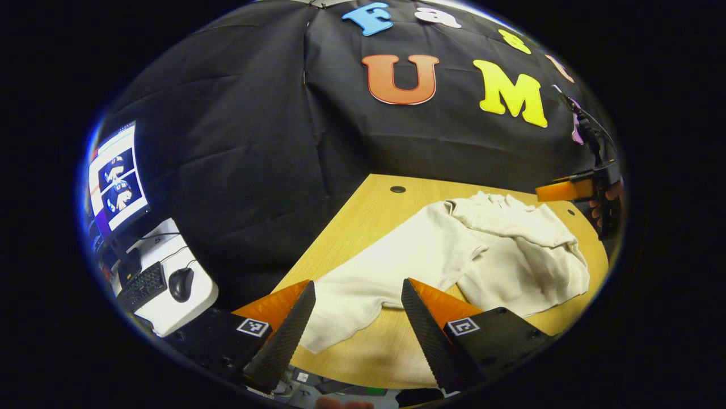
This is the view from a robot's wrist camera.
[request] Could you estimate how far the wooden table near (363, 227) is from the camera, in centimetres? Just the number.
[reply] 42.1
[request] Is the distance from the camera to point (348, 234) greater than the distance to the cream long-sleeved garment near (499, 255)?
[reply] yep
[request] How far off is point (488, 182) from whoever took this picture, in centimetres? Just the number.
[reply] 62.0
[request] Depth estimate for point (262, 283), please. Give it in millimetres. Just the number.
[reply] 765
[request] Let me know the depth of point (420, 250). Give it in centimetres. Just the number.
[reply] 31.9
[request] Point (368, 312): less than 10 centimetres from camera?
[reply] nope
